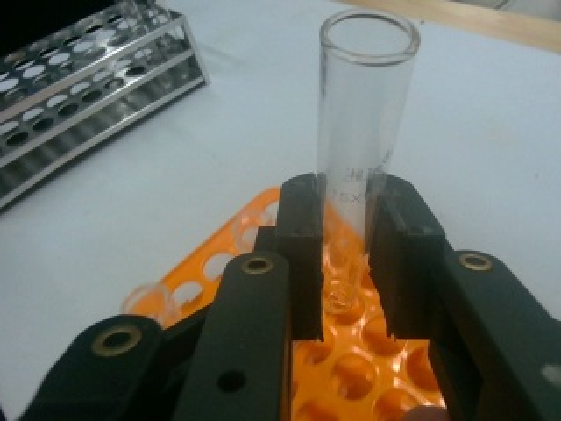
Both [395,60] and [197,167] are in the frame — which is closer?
[395,60]

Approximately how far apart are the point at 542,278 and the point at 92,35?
41.9 cm

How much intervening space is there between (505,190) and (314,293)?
0.756 ft

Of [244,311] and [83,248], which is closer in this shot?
[244,311]

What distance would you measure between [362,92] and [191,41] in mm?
361

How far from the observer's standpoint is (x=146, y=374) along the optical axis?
0.185ft

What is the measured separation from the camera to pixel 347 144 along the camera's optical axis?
74 mm

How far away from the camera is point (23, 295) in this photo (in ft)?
0.933

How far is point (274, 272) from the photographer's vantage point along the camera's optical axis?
0.073 metres

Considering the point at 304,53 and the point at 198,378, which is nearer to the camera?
the point at 198,378

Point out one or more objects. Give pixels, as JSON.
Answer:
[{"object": "clear glass test tube", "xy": [367, 114]}]

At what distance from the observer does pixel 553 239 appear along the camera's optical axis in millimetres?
222

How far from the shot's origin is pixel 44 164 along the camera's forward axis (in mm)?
352

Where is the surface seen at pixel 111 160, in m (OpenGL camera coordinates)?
(-0.154, 0.046, -0.365)

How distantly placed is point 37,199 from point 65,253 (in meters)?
0.081

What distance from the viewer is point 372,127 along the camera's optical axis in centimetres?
7.1

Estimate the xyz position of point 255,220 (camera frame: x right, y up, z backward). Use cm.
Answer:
(-1.4, -0.6, -22.0)

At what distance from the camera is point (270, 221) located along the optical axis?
0.719ft
